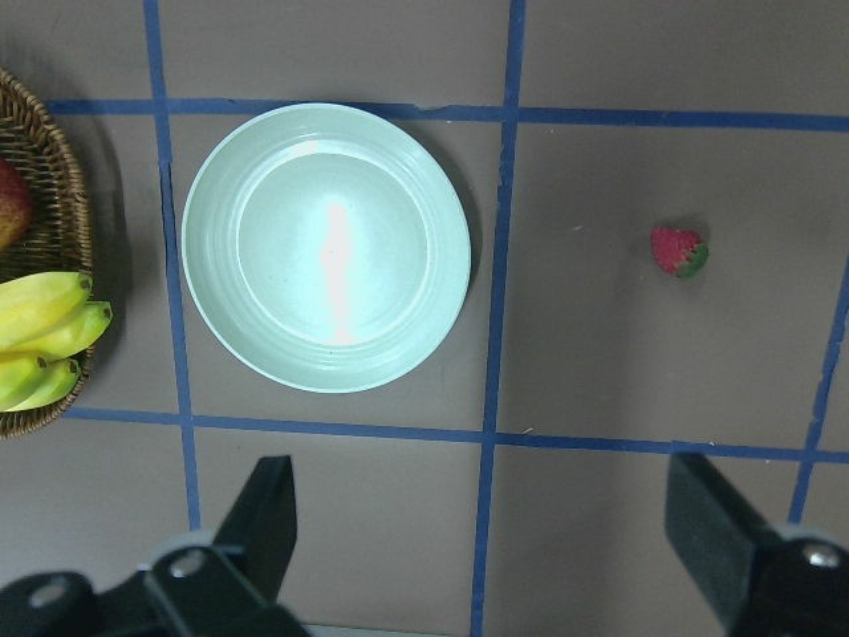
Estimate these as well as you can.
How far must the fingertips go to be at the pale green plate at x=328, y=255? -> ~30.2 centimeters.
